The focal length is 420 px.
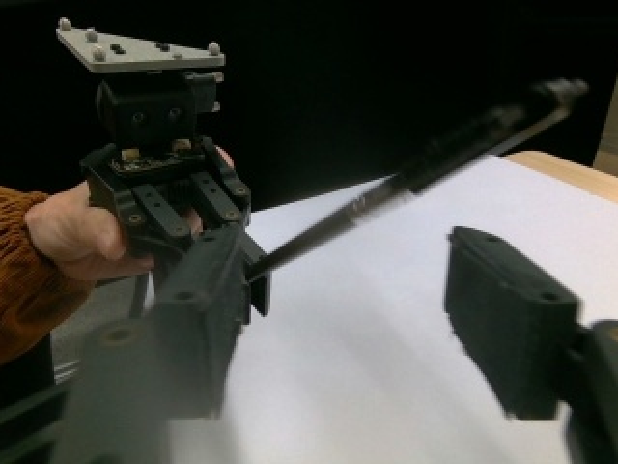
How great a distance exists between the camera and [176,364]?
0.077 metres

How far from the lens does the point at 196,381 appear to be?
0.258 ft

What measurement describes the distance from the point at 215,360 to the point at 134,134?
18.4 cm

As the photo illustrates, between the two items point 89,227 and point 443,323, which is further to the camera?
point 443,323

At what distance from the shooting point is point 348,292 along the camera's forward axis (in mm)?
383

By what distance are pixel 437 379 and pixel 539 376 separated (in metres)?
0.237

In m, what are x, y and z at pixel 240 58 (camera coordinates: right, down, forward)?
(-0.157, -0.397, 0.959)

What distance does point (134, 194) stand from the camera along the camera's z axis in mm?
211

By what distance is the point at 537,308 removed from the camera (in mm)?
66

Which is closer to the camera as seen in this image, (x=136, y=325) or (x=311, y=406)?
(x=136, y=325)

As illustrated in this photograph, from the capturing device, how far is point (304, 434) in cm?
26.7

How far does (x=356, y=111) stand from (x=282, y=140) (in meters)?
0.199

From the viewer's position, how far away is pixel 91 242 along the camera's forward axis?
23.2 centimetres

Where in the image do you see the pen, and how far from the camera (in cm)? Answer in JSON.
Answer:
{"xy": [421, 169], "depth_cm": 7.6}

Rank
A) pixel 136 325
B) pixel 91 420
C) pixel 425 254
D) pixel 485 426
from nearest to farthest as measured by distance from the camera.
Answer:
pixel 91 420, pixel 136 325, pixel 485 426, pixel 425 254

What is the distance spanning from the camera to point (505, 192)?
1.655 ft

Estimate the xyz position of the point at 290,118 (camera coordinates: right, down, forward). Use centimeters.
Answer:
(-4.5, -27.6, 102.3)

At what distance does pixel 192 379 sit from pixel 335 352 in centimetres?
25.6
